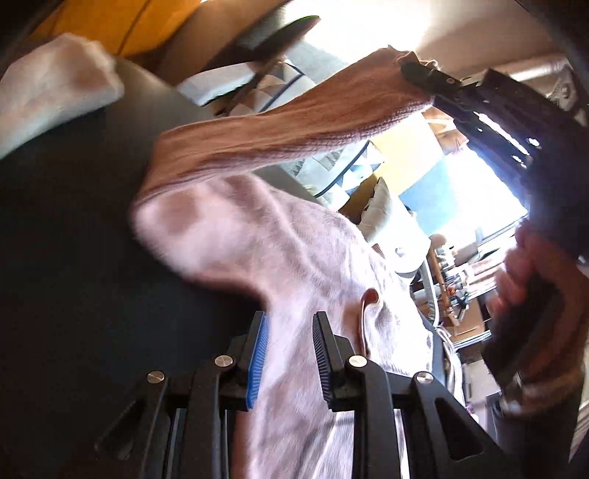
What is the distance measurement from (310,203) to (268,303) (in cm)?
17.6

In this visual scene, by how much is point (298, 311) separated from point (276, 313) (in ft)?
0.090

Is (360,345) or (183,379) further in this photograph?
(360,345)

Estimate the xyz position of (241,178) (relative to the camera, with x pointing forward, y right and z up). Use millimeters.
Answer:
(227, -52, 83)

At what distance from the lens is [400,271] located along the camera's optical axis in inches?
37.41

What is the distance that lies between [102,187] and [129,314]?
0.105m

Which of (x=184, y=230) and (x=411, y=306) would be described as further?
(x=411, y=306)

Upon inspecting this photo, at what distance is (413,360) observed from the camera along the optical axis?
0.346 meters

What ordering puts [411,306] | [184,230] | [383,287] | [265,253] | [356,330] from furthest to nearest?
[411,306]
[383,287]
[356,330]
[265,253]
[184,230]

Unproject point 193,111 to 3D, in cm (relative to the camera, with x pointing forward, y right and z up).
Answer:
(24.4, -13.4, 20.1)

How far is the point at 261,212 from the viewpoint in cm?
22.7

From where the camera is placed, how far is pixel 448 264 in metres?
1.307

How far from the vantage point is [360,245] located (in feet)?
1.227

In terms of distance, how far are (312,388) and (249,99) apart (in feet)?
2.327

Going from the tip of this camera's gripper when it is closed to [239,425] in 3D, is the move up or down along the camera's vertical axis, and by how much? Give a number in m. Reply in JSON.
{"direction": "down", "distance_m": 0.082}

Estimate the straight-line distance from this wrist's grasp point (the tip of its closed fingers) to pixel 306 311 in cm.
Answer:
8.7

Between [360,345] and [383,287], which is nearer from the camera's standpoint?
[360,345]

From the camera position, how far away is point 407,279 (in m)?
1.002

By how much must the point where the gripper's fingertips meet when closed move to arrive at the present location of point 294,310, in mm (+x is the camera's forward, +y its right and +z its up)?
(73, 4, -14)

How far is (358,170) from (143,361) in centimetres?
77.4

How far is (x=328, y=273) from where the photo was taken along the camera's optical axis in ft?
0.868

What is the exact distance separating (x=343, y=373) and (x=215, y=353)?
0.111 metres

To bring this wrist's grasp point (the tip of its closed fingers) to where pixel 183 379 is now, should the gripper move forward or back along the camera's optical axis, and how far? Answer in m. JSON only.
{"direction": "back", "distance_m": 0.064}

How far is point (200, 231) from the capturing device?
170mm

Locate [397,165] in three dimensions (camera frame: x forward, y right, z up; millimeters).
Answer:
(798, 437, 372)

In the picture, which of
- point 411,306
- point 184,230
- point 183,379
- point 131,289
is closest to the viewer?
point 183,379

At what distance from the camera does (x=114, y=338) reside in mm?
104
